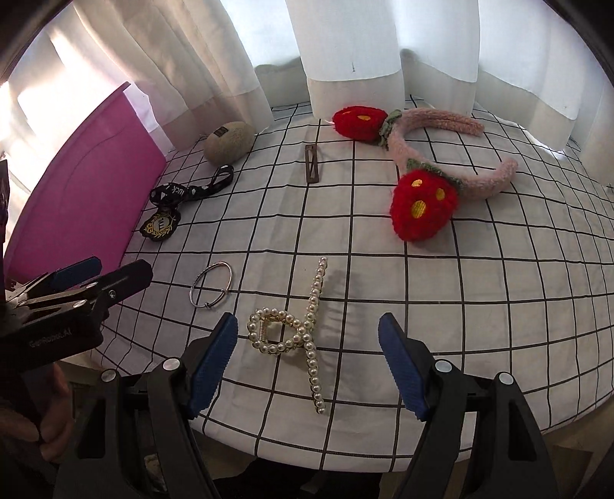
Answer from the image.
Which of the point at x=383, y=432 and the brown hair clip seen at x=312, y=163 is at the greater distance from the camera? The brown hair clip seen at x=312, y=163.
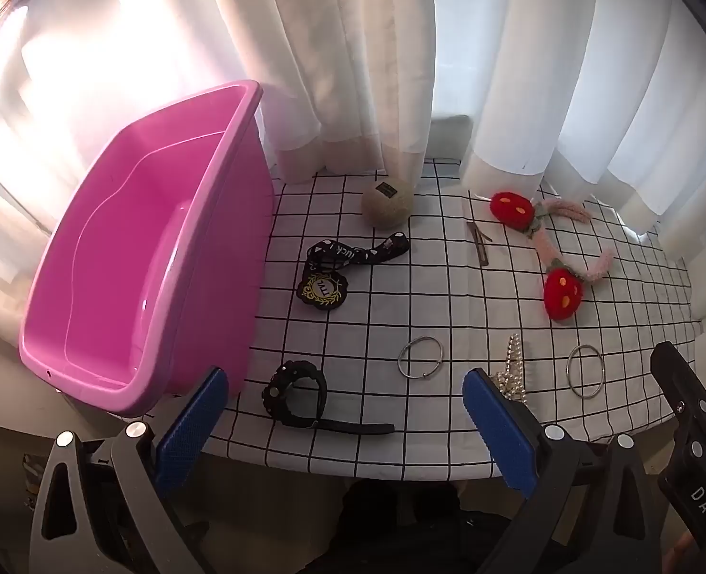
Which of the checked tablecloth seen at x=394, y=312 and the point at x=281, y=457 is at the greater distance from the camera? The checked tablecloth seen at x=394, y=312.
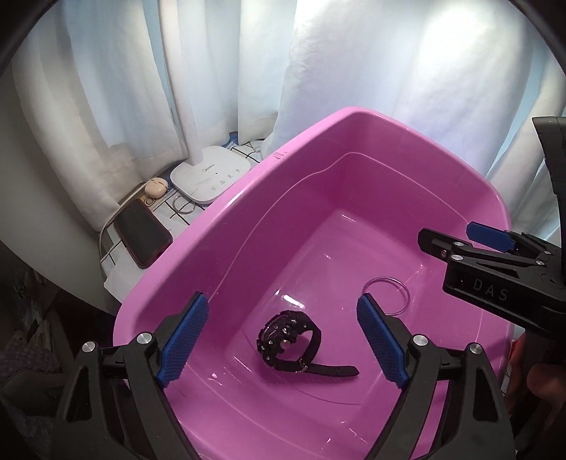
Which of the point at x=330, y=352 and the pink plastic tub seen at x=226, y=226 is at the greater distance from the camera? The point at x=330, y=352.
